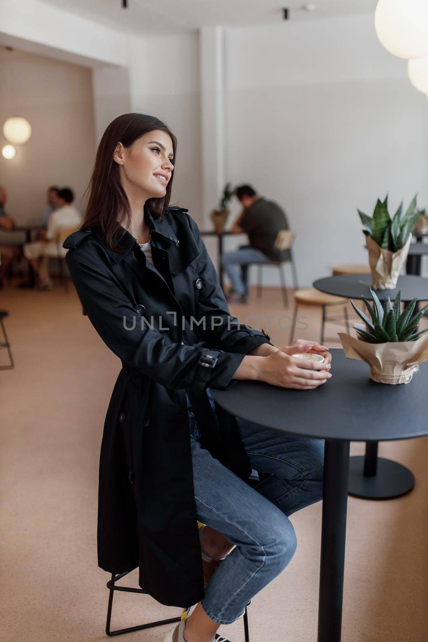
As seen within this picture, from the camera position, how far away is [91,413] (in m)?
2.96

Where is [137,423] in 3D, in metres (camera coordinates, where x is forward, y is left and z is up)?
(1.26, 0.17, -0.23)

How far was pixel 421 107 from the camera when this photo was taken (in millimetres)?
5266

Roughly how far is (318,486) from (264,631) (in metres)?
0.45

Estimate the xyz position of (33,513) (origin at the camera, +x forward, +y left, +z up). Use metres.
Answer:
(2.05, 0.65, -0.69)

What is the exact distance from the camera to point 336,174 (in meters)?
5.66

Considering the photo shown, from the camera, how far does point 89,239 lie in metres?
1.28

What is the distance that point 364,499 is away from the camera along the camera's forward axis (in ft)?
6.81

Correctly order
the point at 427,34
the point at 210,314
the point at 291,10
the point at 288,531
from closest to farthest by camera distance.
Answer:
the point at 288,531, the point at 210,314, the point at 427,34, the point at 291,10

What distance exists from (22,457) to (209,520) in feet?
5.04

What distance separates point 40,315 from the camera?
16.8 feet

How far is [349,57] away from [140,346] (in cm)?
504

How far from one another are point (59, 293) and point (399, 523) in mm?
4795

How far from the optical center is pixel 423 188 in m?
5.43

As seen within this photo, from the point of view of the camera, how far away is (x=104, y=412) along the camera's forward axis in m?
2.97

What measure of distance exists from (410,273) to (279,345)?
103cm

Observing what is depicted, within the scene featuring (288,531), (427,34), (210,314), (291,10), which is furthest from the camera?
(291,10)

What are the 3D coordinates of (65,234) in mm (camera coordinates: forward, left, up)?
(5871, 1523, 885)

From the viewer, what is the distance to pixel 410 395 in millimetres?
1138

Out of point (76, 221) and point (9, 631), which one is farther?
point (76, 221)

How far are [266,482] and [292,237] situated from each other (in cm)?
417

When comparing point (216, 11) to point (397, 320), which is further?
point (216, 11)

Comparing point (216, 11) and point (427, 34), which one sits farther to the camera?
point (216, 11)
